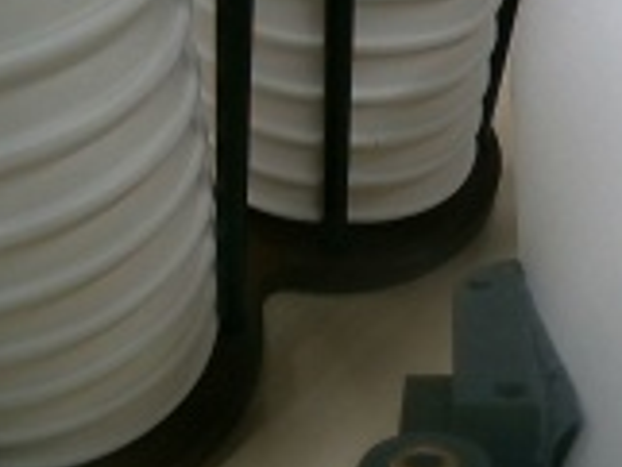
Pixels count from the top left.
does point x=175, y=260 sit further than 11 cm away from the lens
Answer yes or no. yes
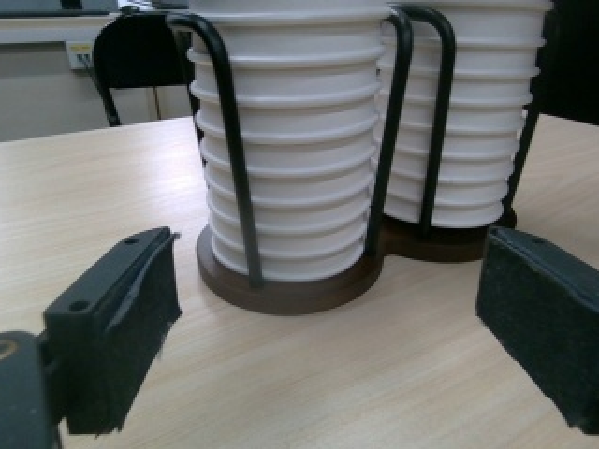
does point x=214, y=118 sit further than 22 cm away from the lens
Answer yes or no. no
